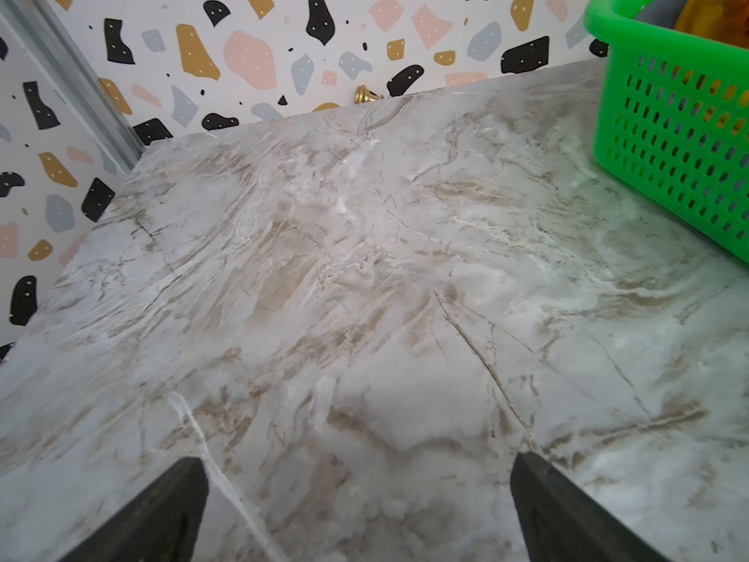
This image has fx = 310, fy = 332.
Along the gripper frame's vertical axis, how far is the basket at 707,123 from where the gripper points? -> Up 8.6 cm.
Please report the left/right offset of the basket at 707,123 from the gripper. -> Right 18.6 cm.
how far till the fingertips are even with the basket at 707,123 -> 12.5 cm.
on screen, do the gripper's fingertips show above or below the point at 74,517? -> Above.
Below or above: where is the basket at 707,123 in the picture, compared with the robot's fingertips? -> Above.
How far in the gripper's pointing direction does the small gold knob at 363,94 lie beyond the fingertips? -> 38.8 cm.
